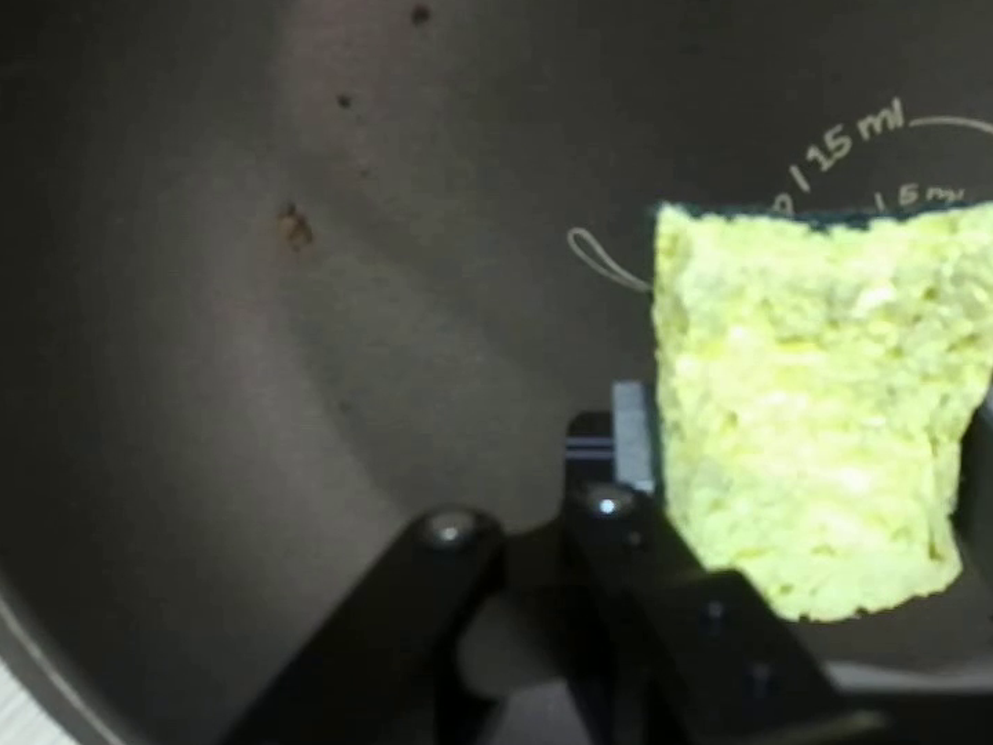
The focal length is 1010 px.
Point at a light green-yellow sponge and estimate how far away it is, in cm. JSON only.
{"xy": [833, 327], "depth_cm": 14.6}
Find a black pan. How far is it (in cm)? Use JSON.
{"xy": [262, 100], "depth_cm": 17.0}
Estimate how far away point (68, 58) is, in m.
0.147
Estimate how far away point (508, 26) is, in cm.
16.7
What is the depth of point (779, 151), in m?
0.179
